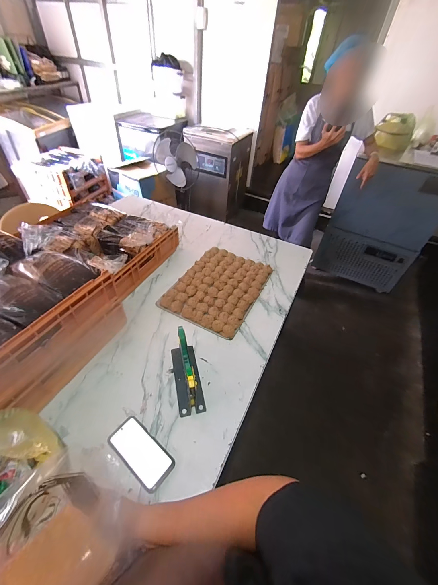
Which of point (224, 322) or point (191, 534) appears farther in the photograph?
point (224, 322)

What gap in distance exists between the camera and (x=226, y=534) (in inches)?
13.26

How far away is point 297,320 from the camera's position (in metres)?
2.003

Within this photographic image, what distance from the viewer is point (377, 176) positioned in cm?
151.6

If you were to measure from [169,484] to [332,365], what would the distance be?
4.981ft

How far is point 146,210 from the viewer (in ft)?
4.889

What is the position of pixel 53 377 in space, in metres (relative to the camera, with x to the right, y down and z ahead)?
(-0.449, 0.231, 0.666)

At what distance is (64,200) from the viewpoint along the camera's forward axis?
232.6 cm

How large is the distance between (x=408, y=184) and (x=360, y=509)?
5.833 ft

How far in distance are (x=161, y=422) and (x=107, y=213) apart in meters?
0.956

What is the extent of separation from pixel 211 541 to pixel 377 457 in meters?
1.366

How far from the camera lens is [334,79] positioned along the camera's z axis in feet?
4.503

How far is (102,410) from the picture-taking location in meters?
0.674

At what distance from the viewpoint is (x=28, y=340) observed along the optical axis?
0.557 m

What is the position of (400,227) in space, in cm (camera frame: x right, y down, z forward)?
(115.7, -41.6, 156.8)

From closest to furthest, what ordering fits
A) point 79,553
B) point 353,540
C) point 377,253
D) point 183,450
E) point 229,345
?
point 79,553
point 183,450
point 229,345
point 353,540
point 377,253

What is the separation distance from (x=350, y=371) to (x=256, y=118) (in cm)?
242.1

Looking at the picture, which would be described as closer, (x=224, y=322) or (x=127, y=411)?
(x=127, y=411)

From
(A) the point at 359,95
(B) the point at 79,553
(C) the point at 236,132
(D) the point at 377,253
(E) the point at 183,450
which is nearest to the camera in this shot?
(B) the point at 79,553

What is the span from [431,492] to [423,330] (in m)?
0.894

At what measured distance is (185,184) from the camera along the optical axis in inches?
78.75

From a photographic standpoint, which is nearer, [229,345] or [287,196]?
[229,345]

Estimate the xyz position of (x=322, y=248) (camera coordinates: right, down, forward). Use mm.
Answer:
(831, -352, 1968)
